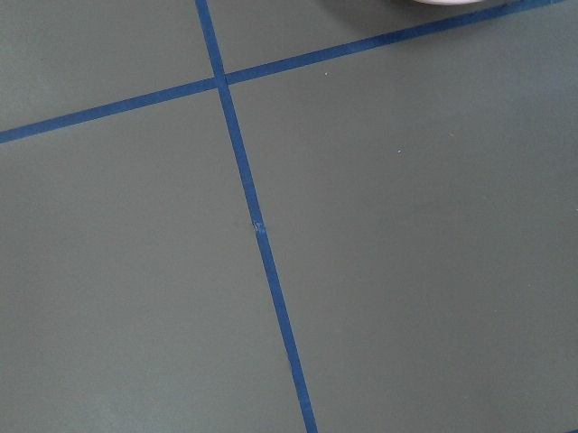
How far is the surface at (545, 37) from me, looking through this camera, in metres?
I'd estimate 0.378 metres.

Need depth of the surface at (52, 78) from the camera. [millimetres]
Roughly 375 millimetres.

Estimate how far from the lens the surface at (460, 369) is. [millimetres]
Somewhere near 393 millimetres.

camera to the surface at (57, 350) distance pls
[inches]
15.2 inches, roughly.

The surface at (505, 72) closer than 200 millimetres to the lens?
no

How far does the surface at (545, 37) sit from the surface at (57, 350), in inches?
20.9 inches

